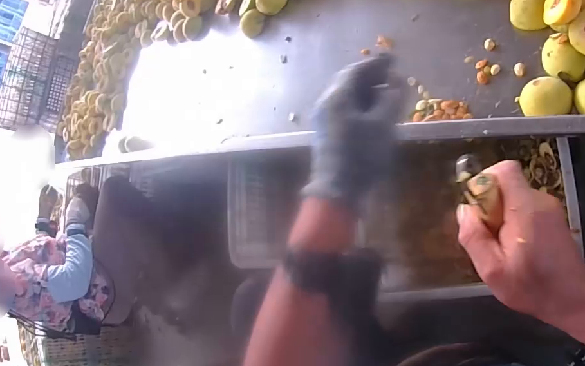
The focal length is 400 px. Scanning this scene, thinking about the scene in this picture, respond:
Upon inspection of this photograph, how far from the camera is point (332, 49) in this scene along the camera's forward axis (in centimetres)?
61.2

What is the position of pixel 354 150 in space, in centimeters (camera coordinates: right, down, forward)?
(5.4, -2.8, 34.4)

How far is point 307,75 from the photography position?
63.4cm

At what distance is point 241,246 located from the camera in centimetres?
93.6

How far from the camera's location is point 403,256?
72.7 cm

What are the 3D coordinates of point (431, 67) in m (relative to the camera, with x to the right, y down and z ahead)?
(0.180, -0.156, 0.489)

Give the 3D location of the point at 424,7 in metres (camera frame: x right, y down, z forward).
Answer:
(0.178, -0.258, 0.514)

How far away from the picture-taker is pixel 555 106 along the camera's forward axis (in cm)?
37.4

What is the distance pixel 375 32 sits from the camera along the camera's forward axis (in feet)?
1.829

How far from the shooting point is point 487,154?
665 mm

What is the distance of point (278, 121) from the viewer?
0.669m

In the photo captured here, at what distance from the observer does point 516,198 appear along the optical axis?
254 mm
